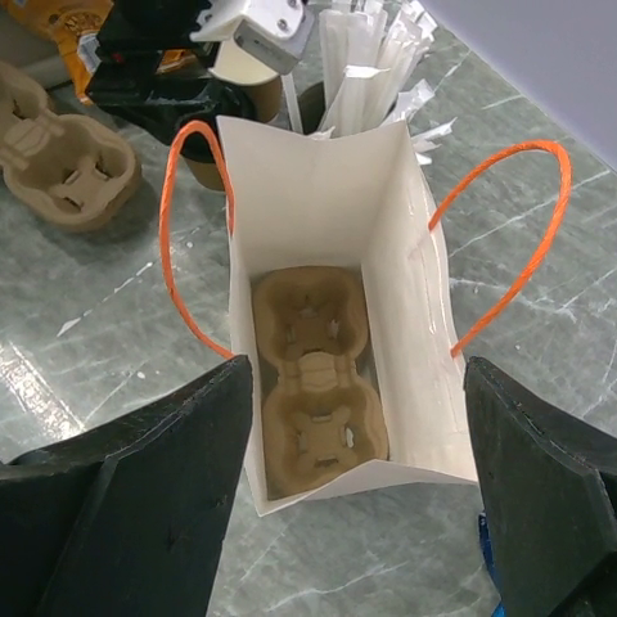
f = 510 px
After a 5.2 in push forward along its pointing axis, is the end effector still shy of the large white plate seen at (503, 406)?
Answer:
Not in frame.
